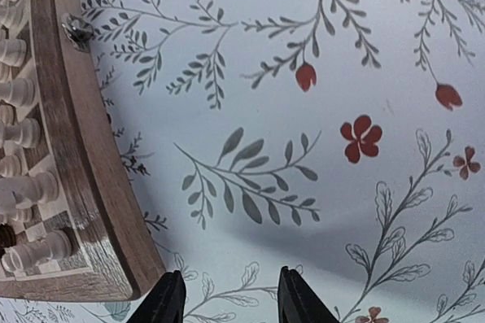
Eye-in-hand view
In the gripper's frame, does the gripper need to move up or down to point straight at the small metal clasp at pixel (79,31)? It's up in the gripper's frame.
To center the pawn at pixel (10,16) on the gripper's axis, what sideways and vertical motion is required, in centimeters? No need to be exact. It's 14 cm to the left and 11 cm up in the gripper's frame.
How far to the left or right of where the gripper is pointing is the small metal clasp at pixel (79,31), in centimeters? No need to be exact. Best guess: 8 cm to the left.
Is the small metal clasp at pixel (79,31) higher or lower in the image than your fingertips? The small metal clasp at pixel (79,31) is higher in the image.
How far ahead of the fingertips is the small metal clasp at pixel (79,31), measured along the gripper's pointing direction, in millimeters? Something like 83 mm.
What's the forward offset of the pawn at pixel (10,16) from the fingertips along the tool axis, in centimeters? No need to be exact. 9 cm ahead.
